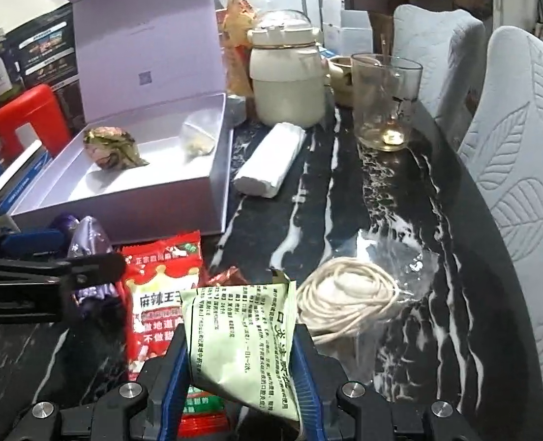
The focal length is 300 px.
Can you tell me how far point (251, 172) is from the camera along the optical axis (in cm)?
28.9

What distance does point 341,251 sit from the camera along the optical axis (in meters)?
0.23

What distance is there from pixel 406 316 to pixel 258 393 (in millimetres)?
135

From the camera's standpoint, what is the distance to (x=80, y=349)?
176mm

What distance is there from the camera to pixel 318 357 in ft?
0.30

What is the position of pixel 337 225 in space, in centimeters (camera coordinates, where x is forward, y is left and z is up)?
(25.6, -5.6, -0.4)

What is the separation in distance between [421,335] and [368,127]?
252 mm

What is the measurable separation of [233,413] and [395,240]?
0.595ft

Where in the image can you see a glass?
(386, 98)

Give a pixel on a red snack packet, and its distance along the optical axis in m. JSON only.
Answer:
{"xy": [160, 290], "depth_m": 0.181}

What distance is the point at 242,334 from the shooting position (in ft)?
0.35

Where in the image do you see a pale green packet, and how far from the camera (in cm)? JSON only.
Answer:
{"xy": [244, 334], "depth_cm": 10.7}

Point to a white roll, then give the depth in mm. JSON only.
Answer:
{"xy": [273, 157], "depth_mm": 312}

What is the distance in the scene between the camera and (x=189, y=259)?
0.648ft

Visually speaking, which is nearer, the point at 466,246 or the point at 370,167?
the point at 466,246

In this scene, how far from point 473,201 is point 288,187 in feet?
0.67

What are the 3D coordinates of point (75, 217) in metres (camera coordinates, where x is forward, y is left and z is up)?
(0.234, 0.177, 0.007)

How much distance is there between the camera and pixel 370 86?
305mm

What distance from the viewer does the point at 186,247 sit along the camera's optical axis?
205mm

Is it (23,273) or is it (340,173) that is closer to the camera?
(23,273)

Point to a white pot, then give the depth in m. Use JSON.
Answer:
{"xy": [288, 83], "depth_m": 0.345}

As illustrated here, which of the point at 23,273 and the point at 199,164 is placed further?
the point at 199,164

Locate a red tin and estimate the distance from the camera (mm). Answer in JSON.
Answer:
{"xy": [27, 118], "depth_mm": 280}
